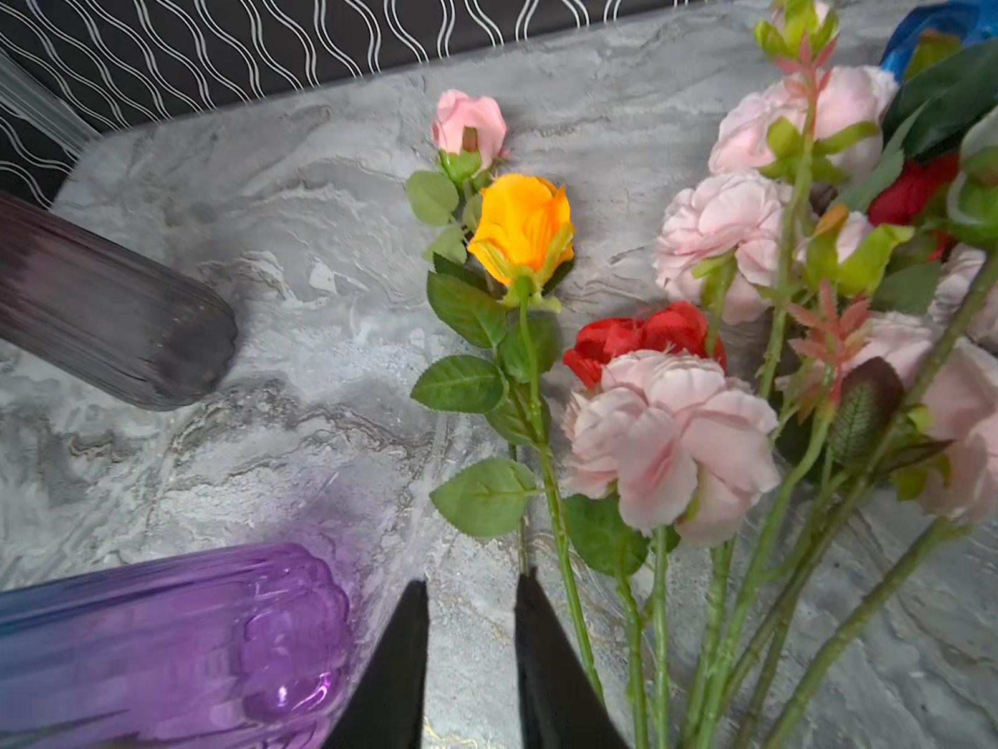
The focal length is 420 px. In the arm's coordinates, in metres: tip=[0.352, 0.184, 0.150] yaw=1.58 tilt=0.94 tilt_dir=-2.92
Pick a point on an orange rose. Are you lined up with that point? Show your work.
Orange rose: pixel (523, 223)
Where the gripper would land if lowered vertically: (553, 594)
Offset right in the picture ≈ 0.002 m
Offset up in the picture ≈ 0.185 m
Picture right, in the arm's axes = (cos(yaw), sin(yaw)) = (cos(1.58), sin(1.58)) = (-0.009, 1.000)
Picture up, in the arm's axes = (-sin(yaw), cos(yaw)) = (-1.000, -0.009)
Move = offset right × picture right + offset up × picture up = 0.002 × (-0.009, 1.000) + 0.185 × (-1.000, -0.009) = (-0.185, 0.000) m
New position = tip + move = (0.352, 0.184) + (-0.185, 0.000) = (0.167, 0.184) m
Length of the move = √((-0.185)² + 0.000²) = 0.185 m
Lined up (within 0.02 m)? 0.185 ≥ 0.02, so no
